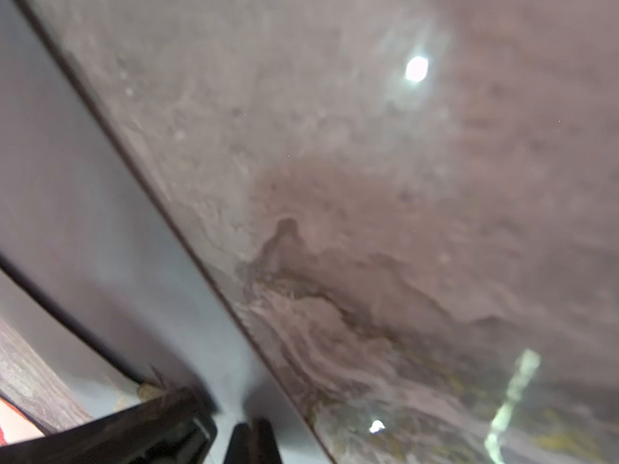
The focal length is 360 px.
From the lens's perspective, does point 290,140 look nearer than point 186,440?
Yes

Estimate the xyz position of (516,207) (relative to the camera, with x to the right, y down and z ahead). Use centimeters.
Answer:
(2.3, -0.2, 4.6)

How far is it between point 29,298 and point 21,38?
0.093m

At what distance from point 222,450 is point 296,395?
0.171 ft

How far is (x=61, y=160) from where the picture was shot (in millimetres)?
69

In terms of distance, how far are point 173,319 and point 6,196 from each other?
0.056 metres

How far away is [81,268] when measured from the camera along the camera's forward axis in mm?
89

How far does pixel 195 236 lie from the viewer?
0.067m

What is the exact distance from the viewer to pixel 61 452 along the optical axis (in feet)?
0.245

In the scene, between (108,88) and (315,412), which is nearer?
(108,88)

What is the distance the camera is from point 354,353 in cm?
6.8

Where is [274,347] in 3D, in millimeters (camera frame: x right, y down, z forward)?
(-8, 23, 75)

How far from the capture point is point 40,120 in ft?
0.214

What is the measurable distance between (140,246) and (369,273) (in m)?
0.049

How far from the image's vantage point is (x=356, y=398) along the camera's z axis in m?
0.074

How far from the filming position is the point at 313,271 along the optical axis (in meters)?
0.061

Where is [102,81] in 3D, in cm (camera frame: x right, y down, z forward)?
(-3.5, -2.4, 5.6)

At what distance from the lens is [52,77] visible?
5.9 centimetres

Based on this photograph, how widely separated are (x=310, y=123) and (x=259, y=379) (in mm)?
59

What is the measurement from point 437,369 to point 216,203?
45 millimetres

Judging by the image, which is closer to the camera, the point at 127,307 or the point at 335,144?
the point at 335,144
